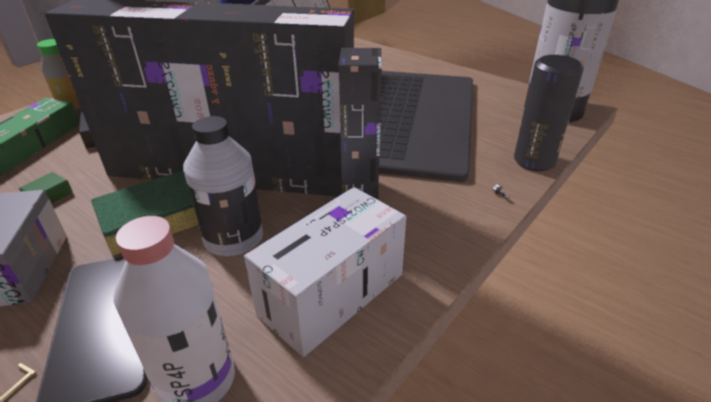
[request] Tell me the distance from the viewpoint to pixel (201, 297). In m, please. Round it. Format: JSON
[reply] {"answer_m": 0.31}
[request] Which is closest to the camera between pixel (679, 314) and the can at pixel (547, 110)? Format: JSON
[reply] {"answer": "can at pixel (547, 110)"}
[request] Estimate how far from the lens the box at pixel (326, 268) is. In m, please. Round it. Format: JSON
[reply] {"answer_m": 0.37}
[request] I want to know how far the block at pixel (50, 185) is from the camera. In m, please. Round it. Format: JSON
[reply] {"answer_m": 0.56}
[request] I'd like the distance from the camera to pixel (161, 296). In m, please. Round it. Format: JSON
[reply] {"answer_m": 0.29}
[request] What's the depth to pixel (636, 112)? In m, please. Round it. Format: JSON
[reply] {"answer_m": 2.40}
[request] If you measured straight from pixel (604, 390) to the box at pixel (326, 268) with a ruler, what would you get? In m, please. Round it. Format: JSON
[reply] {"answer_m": 1.14}
